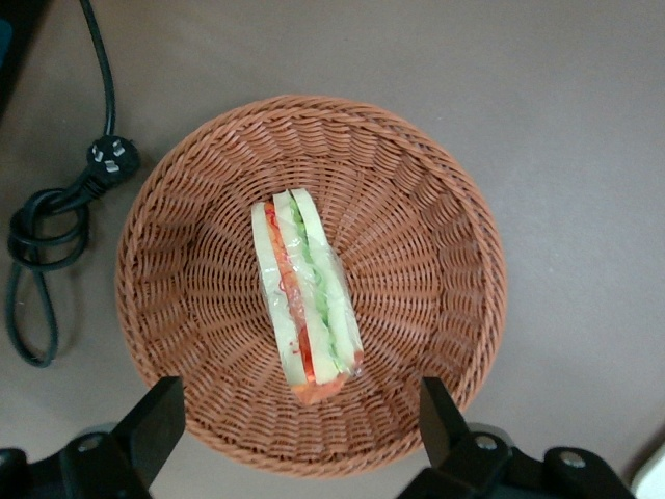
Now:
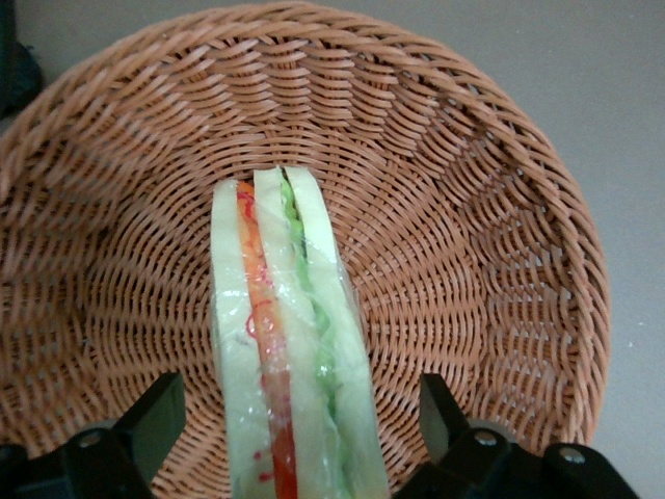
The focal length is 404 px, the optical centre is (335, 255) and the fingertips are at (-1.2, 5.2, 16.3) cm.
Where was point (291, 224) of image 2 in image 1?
[297, 225]
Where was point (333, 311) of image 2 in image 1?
[324, 272]
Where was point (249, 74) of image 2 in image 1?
[261, 138]
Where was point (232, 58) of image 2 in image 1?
[249, 133]
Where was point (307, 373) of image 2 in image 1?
[311, 305]
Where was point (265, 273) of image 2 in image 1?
[286, 257]
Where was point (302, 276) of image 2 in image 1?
[306, 255]
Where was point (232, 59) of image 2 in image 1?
[249, 134]
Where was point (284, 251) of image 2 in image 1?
[294, 242]
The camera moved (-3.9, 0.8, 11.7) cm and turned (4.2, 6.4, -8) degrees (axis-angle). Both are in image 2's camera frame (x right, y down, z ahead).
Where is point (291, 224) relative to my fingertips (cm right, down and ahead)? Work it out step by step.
Same point in image 1: (297, 225)
Lens distortion: small
With the camera's turn undone = (297, 225) rotated by (-4.2, -6.4, 8) degrees = (254, 246)
Parallax in x = 254 - 291 = -37 px
Pixels from centre = 254 - 335 = -81 px
Depth = (focal length · move right - pixels from centre · move ahead) / parallax = (404 · (-3.9) - (-81) · 11.7) / (-37) = (-1575.6 - (-947.7)) / (-37) = -627.9 / (-37) = 17.0 cm
Right of the camera = (x - centre x) · depth / focal length = (291 - 335) · 17.0 / 404 = -1.9 cm
Down from the camera = (y - centre y) · depth / focal length = (224 - 255) · 17.0 / 404 = -1.3 cm
From the fingertips = (right, down, depth) - fingertips = (-1.9, -1.3, 17.0) - (-1.2, 5.2, 16.3) = (-0.7, -6.5, 0.7) cm
If I closed now, would that point be between the fingertips? no
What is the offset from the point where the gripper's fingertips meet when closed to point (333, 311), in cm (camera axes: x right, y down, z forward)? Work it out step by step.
Same point in image 1: (324, 272)
Lens distortion: small
With the camera's turn undone = (324, 272) rotated by (-4.2, -6.4, 8) degrees = (274, 297)
Parallax in x = 274 - 333 = -59 px
Pixels from centre = 274 - 335 = -61 px
Depth = (focal length · move right - pixels from centre · move ahead) / parallax = (404 · (-3.9) - (-61) · 11.7) / (-59) = (-1575.6 - (-713.7)) / (-59) = -861.9 / (-59) = 14.6 cm
Right of the camera = (x - centre x) · depth / focal length = (333 - 335) · 14.6 / 404 = -0.1 cm
Down from the camera = (y - centre y) · depth / focal length = (311 - 255) · 14.6 / 404 = 2.0 cm
From the fingertips = (right, down, depth) - fingertips = (-0.1, 2.0, 14.6) - (-1.2, 5.2, 16.3) = (1.1, -3.2, -1.7) cm
If I closed now, would that point be between the fingertips? no
